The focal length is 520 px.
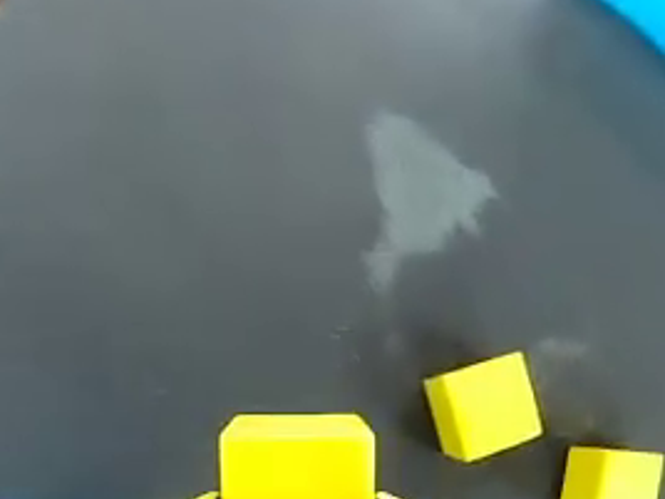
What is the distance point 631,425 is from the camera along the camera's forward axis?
19.0 centimetres

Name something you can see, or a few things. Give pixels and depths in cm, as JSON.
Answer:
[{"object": "yellow cube", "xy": [299, 492], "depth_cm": 9.9}]

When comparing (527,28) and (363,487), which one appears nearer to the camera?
(363,487)

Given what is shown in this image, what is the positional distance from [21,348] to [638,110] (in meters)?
0.315

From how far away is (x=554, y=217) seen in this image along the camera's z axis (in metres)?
0.213

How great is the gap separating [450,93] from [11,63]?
0.219 metres

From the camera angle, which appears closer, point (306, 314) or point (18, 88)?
point (306, 314)

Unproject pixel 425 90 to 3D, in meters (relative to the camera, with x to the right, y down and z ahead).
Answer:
(0.042, -0.072, 0.227)

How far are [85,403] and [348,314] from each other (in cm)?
10.9

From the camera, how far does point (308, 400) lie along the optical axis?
0.612 ft

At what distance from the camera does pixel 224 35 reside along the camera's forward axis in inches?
9.05

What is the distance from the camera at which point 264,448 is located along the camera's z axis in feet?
0.328

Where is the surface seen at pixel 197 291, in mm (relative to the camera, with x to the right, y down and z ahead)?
(-52, 16, 195)

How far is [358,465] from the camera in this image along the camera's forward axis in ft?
0.330

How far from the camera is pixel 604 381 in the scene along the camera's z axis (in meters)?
0.195

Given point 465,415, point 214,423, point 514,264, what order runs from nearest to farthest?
point 465,415 → point 214,423 → point 514,264

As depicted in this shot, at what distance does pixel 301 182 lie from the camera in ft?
0.689

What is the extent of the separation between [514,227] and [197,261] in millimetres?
130
